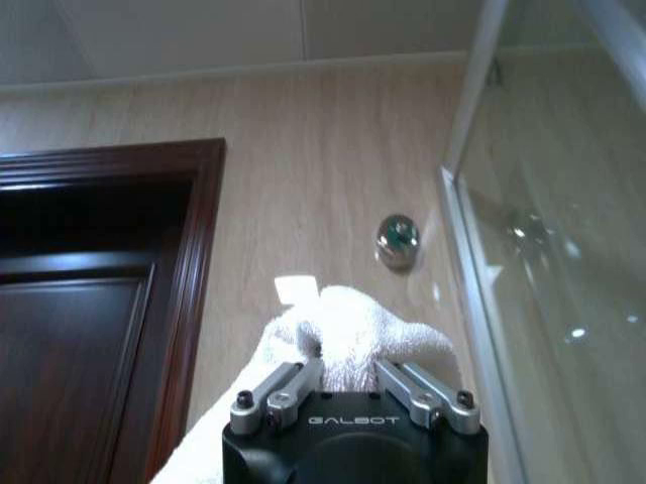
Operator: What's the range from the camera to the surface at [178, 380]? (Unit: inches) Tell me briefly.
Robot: 18.9 in from the camera.
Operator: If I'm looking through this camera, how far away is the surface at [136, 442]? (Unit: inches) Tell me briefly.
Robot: The camera is 21.1 in from the surface at [136, 442].
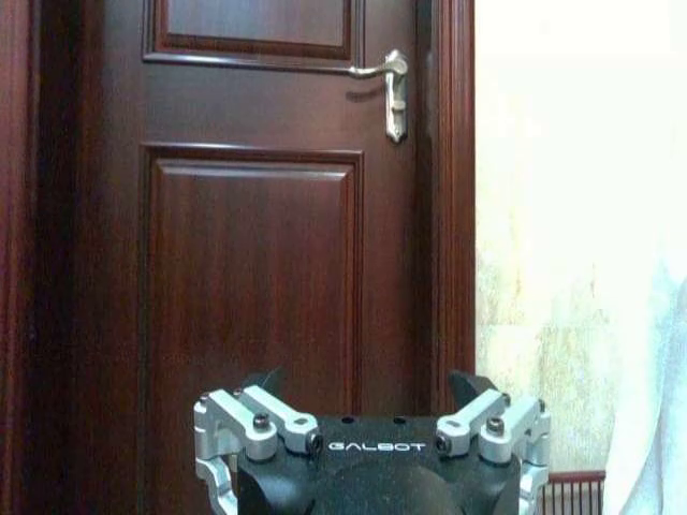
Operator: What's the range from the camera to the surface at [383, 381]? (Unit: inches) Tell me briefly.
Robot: 28.7 in from the camera.
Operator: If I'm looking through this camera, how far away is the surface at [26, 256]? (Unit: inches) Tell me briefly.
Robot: The camera is 22.3 in from the surface at [26, 256].
